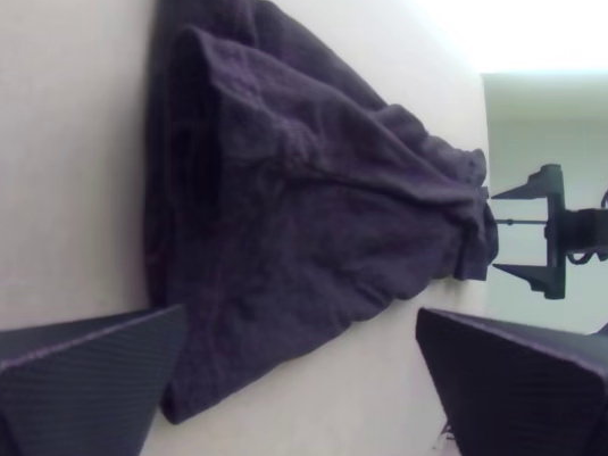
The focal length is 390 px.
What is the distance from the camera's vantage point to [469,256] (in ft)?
1.76

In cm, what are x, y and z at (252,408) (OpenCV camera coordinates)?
(-2.9, 10.2, 20.4)

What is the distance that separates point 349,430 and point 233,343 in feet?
0.61

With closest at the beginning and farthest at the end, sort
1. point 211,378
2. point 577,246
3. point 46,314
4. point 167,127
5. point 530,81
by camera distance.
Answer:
point 46,314 → point 167,127 → point 211,378 → point 577,246 → point 530,81

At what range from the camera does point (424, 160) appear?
389 millimetres

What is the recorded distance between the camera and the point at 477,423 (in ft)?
0.24

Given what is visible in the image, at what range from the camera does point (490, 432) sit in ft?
0.22

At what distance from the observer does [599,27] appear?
68.2 centimetres

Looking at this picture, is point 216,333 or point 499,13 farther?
point 499,13

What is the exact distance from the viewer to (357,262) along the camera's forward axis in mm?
295

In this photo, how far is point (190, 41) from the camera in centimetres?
13.9

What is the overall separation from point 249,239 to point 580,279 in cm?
218.5

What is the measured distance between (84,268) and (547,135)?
2.19 metres

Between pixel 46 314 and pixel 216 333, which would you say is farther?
pixel 216 333

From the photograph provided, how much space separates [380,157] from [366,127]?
41mm

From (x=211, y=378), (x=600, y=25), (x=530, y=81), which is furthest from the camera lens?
(x=530, y=81)

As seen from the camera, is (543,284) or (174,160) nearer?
(174,160)

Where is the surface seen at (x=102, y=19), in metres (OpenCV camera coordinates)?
(-0.078, -0.080, 0.121)

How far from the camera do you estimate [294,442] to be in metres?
0.24

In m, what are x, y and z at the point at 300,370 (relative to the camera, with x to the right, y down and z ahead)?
(-0.002, 0.092, 0.242)

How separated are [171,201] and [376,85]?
248mm

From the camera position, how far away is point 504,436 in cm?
6.4

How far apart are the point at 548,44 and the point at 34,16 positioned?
46.17 inches
